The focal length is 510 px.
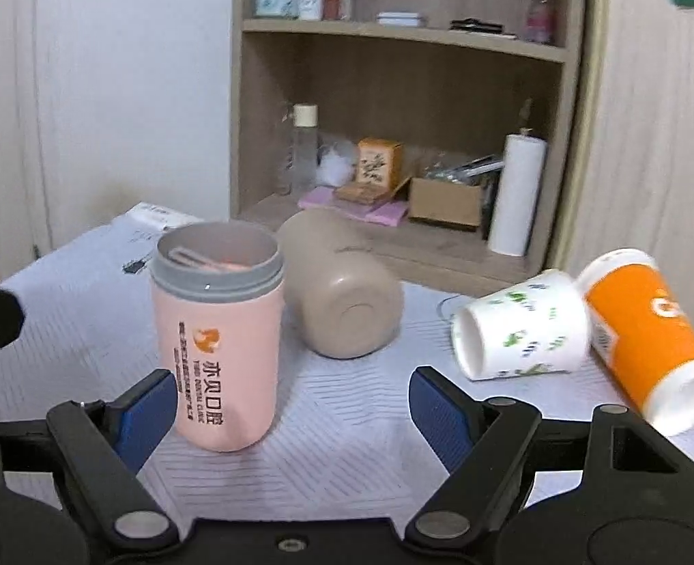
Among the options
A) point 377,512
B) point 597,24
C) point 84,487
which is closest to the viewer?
point 84,487

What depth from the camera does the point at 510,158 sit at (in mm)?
697

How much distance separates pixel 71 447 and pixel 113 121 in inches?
53.62

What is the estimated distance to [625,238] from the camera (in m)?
0.56

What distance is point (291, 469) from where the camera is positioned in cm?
25.7

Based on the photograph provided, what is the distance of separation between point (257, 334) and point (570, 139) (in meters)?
0.56

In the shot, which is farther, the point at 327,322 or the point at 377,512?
the point at 327,322

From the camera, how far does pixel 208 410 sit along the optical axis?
0.23 metres

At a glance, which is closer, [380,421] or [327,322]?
[380,421]

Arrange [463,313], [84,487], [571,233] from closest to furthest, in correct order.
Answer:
[84,487] → [463,313] → [571,233]

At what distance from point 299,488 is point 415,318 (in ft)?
0.64

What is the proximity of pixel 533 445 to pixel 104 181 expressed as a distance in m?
1.45

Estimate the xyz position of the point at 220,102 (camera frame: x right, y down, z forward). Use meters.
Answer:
(-0.290, -0.422, 1.111)

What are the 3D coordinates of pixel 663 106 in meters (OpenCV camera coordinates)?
(0.375, -0.197, 0.483)

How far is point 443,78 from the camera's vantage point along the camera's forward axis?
0.87 meters

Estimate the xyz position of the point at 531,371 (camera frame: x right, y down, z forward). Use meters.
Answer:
(0.128, 0.061, 0.333)

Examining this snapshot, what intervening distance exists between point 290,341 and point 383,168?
23.04 inches

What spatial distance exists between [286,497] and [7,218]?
1.40 m

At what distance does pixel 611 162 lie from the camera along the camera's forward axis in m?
0.53

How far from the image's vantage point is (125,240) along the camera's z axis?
47.8cm

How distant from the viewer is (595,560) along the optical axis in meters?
0.05

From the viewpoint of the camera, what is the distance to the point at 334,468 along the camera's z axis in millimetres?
260

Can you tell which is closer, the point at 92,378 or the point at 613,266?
the point at 92,378
